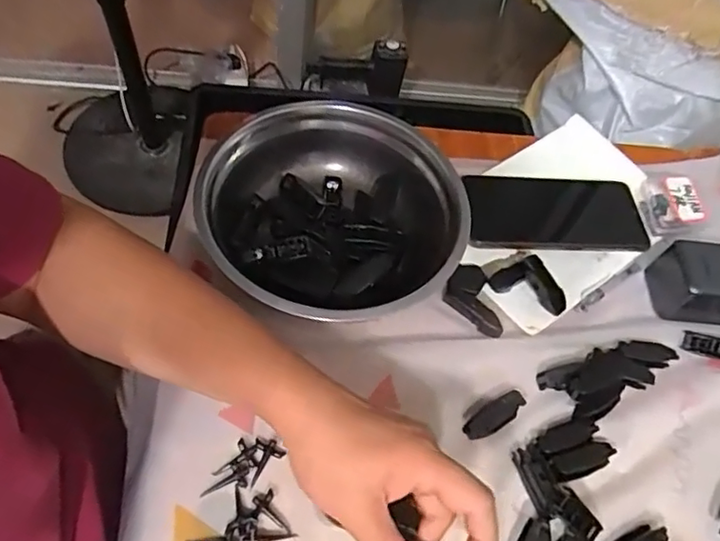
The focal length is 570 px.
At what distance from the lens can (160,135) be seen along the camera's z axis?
3.920 feet

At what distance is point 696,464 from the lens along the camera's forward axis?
0.423 meters

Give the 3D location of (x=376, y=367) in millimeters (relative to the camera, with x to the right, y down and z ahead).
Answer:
(12, 72, 428)

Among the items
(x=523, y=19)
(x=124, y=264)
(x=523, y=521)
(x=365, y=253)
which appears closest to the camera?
(x=124, y=264)

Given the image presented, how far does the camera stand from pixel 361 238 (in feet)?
1.501

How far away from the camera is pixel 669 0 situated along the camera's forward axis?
3.509 ft

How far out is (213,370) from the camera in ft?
1.058

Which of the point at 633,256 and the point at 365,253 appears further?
the point at 633,256

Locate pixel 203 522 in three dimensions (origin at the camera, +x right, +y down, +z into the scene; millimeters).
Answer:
(-98, 158, 360)

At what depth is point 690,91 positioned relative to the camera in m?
1.024

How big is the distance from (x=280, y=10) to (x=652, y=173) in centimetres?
104.7

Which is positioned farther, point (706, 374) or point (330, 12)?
point (330, 12)

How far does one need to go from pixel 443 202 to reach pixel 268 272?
0.507ft

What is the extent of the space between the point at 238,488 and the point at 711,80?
1.077 metres

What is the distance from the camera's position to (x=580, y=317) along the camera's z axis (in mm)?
479

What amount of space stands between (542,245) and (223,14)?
138.5cm

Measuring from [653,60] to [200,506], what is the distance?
104.6cm

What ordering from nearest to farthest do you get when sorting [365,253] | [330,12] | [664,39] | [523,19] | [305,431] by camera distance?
[305,431], [365,253], [664,39], [330,12], [523,19]

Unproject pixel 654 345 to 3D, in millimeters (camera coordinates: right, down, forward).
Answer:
(238, 60, 463)

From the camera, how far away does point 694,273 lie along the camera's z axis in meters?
0.477

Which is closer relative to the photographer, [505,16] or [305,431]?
[305,431]

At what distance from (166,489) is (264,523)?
66mm

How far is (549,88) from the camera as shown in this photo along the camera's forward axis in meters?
1.193
